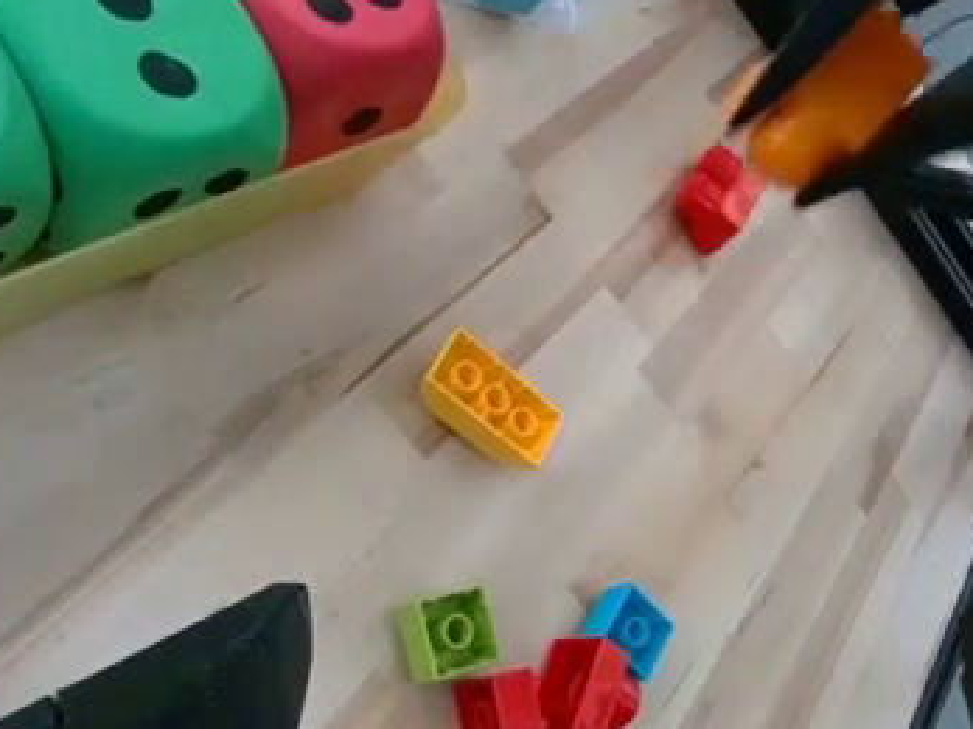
In image pixel coordinates, with x growing rightward, does the blue block at (632, 621) have a larger x value than the green block at (121, 23)?
yes
Suppose the picture is reflected across a vertical line. Would the blue block at (632, 621) then sit to the right or left of the green block at (121, 23)?
left
